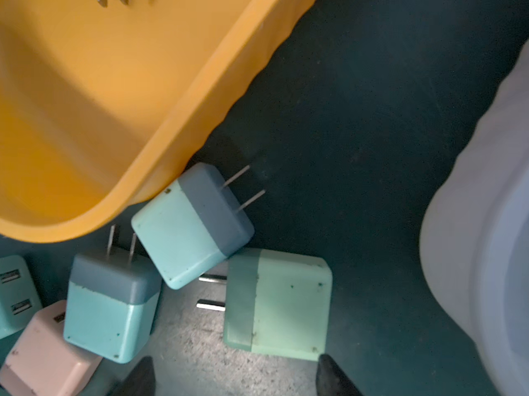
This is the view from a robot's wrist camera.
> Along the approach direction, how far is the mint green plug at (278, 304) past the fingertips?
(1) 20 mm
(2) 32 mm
2
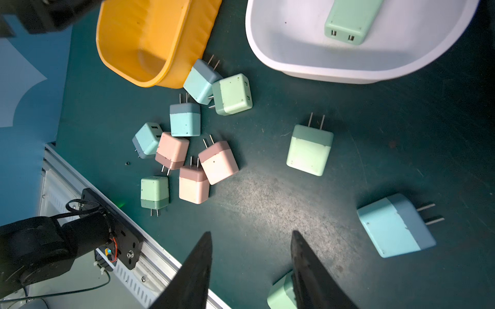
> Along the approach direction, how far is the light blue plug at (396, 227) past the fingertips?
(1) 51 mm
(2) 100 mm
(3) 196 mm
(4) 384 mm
1
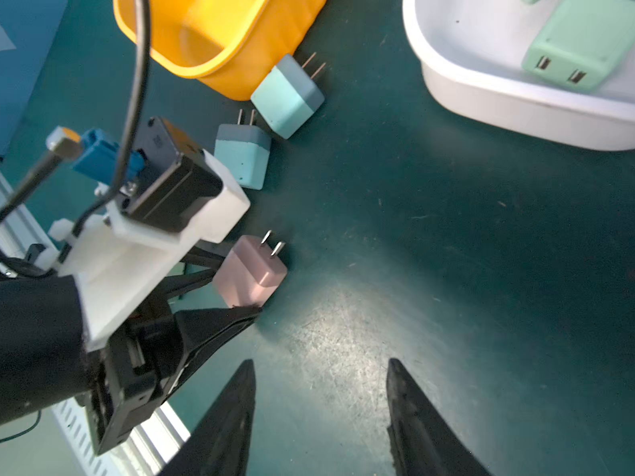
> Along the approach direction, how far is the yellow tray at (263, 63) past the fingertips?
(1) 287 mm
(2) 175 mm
2
